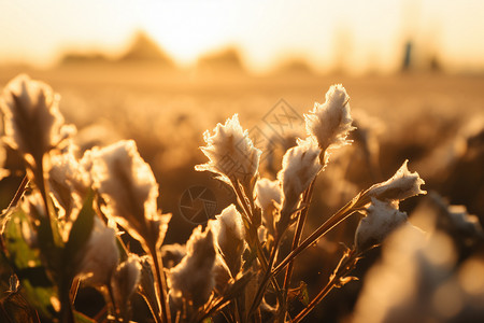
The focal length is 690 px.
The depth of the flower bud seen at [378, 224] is 19 inches.
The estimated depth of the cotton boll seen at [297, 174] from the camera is 18 inches.
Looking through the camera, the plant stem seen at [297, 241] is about 20 inches away.
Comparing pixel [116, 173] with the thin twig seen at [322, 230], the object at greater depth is the thin twig seen at [322, 230].
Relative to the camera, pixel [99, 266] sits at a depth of 17 inches.
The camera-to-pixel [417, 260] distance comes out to 13 inches.
